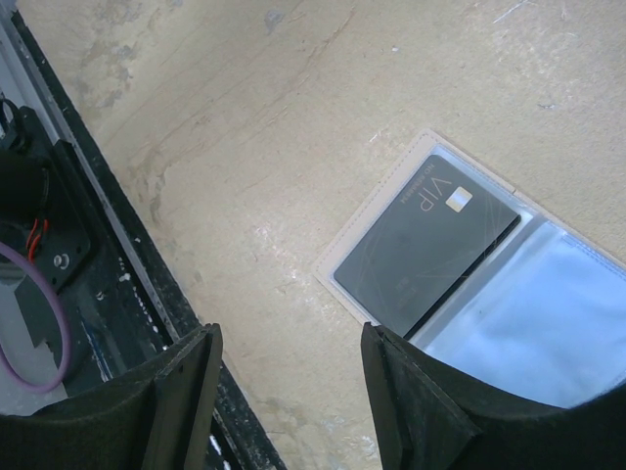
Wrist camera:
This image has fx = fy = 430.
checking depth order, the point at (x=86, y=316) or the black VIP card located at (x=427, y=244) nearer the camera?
the black VIP card located at (x=427, y=244)
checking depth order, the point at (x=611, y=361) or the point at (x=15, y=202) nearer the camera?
the point at (x=611, y=361)
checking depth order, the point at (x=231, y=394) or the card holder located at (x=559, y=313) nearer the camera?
the card holder located at (x=559, y=313)
